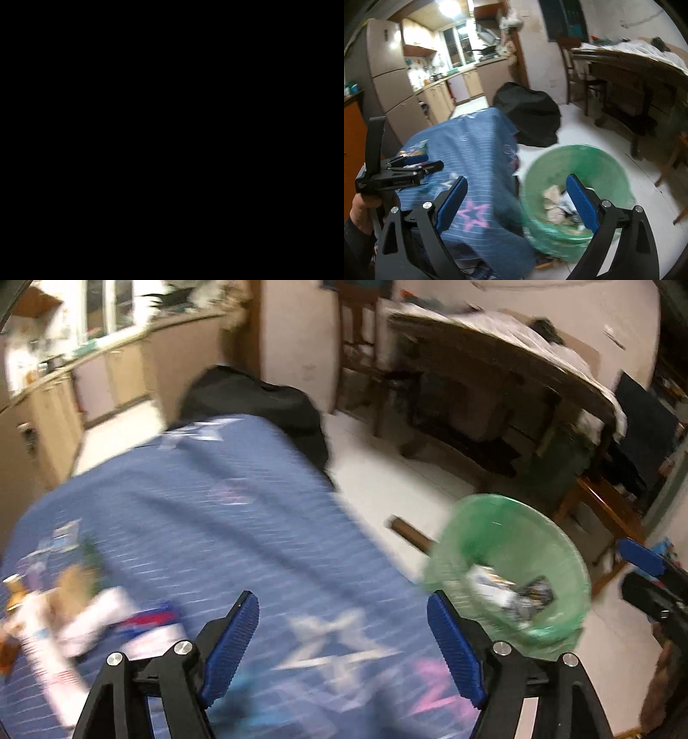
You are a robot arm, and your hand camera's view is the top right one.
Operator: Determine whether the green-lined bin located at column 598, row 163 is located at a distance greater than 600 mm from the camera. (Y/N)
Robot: N.
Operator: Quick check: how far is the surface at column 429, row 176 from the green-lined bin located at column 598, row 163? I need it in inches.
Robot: ~18.0 in.
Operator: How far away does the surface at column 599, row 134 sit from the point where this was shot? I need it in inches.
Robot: ~40.6 in.
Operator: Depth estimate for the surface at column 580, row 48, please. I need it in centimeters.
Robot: ~65.9 cm.
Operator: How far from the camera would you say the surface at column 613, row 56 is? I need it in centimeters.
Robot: ~40.2 cm.
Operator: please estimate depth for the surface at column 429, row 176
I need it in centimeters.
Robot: ~29.9 cm.
